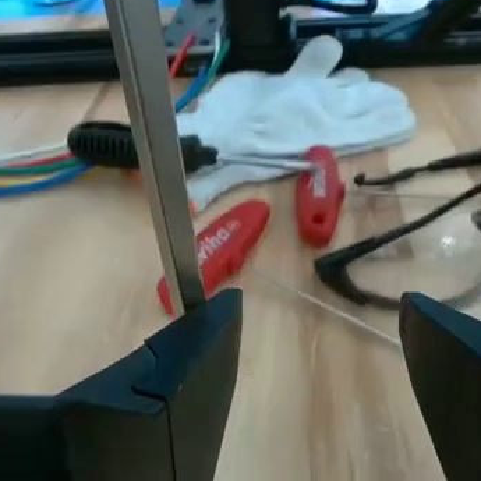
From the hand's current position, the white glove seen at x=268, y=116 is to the left.
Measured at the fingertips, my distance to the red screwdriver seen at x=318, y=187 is 14.4 cm.
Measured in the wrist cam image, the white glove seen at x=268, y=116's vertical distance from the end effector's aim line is 2.7 cm up.
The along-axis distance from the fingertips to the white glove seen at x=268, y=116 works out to 20.7 cm.
